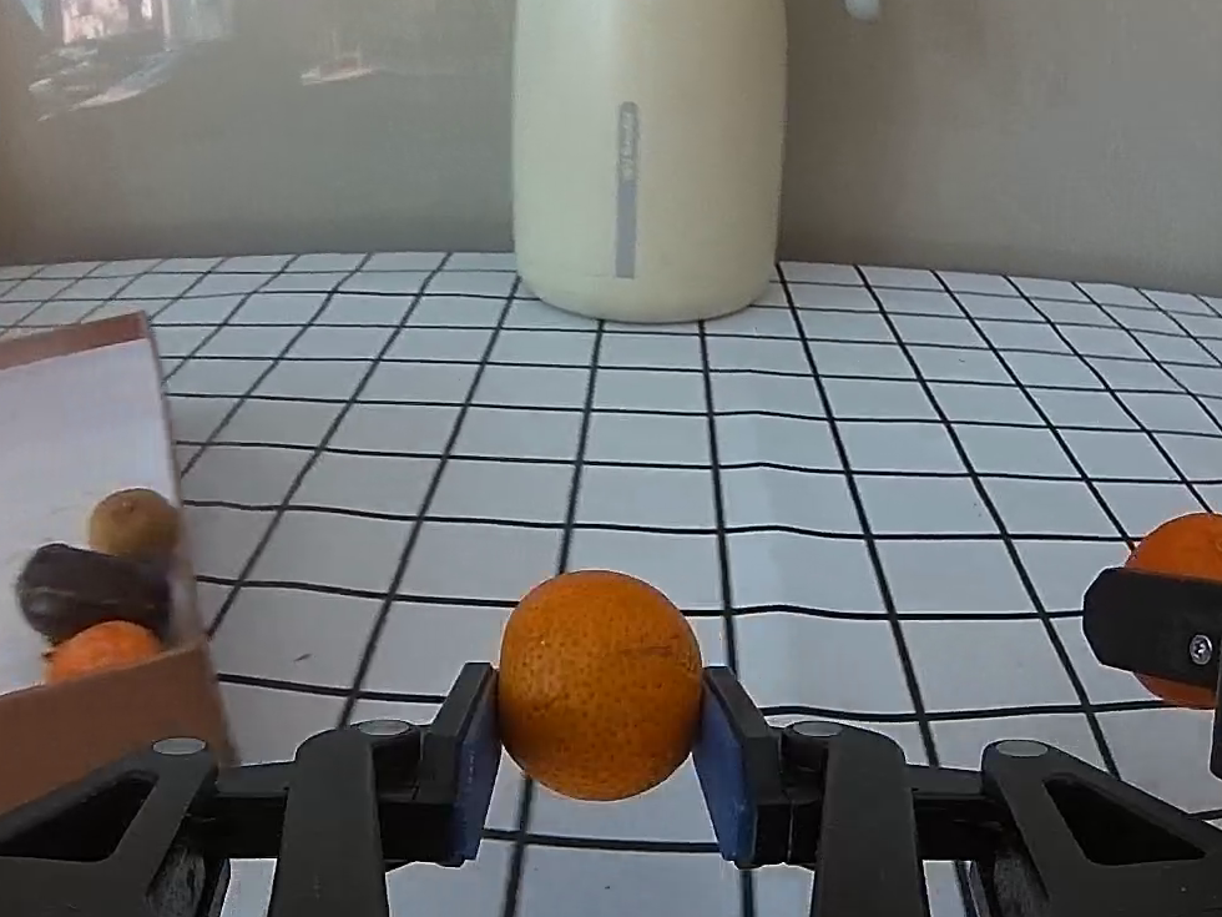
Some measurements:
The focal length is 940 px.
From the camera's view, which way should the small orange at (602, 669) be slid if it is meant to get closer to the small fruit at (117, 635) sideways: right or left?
left
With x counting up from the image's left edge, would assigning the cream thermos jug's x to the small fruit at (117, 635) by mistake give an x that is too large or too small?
too large
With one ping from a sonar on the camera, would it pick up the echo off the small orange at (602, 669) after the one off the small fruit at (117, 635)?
no
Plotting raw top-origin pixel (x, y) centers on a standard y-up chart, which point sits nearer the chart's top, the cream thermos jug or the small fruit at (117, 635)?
the small fruit
